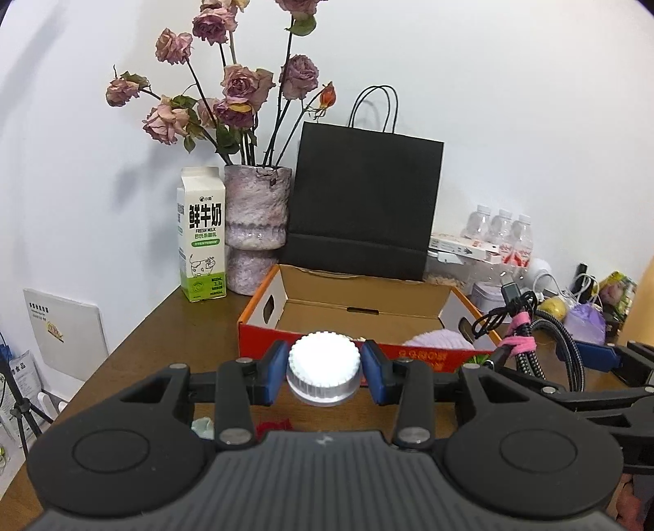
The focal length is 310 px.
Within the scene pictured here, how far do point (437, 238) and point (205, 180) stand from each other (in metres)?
0.437

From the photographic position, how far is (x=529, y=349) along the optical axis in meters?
0.139

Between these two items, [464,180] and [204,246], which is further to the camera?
[464,180]

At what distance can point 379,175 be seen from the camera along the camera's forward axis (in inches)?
19.84

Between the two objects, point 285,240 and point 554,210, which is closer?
point 285,240

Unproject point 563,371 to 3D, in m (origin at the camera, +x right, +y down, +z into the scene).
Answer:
(0.414, 0.173, 0.390)

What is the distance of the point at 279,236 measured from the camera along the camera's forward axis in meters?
0.542

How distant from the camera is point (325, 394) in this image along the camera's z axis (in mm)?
124

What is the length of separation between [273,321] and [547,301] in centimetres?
58.0

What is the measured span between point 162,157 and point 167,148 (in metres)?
0.025

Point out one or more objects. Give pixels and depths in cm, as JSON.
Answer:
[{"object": "black paper bag", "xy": [364, 208], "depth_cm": 52.3}, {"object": "red cardboard box", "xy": [262, 331], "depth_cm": 32.4}, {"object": "milk carton", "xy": [202, 235], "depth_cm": 48.5}, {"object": "white ribbed-cap jar", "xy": [324, 368], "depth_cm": 13.0}]

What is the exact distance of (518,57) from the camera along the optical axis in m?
0.496

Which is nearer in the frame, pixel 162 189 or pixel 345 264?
pixel 345 264

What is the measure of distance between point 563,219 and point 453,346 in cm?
59.2

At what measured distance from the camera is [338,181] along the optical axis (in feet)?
1.678

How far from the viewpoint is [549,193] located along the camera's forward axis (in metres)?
0.608

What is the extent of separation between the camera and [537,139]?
0.565 m

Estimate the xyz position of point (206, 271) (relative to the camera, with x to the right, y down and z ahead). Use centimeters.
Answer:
(-21.0, -0.1, 51.0)
